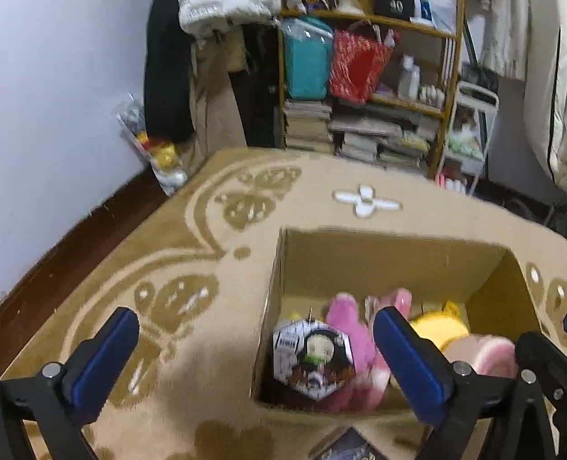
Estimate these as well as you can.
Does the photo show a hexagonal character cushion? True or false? True
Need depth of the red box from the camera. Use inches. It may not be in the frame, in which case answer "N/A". N/A
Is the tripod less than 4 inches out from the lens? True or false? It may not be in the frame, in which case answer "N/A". N/A
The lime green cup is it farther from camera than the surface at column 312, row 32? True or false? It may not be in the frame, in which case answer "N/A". N/A
